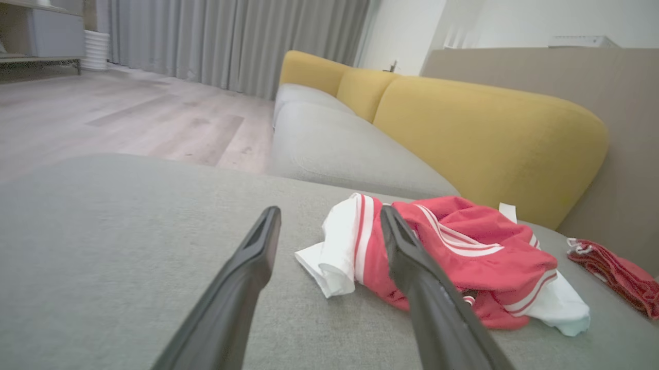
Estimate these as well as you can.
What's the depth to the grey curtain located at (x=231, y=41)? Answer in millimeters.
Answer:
3136 mm
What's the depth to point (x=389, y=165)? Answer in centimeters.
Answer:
75.0 cm
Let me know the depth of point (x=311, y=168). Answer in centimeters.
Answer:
63.3 cm
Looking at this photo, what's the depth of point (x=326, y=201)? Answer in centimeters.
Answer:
39.1 cm
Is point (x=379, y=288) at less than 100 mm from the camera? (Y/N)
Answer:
N
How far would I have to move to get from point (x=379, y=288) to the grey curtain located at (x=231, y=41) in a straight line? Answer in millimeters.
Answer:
3786 mm
